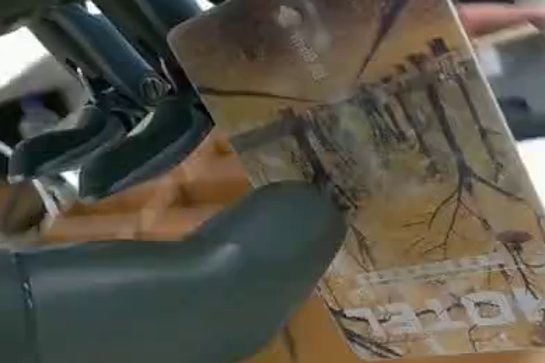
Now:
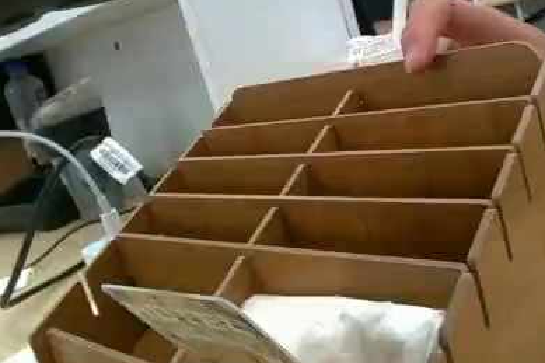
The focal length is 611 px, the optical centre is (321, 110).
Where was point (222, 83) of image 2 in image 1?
hidden
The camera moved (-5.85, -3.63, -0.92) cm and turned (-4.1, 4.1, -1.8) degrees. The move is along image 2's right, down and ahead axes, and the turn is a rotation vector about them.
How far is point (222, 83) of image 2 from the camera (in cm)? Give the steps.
Same point in image 1: hidden, so can't triangulate
Depth by eye ≈ 55.8 cm
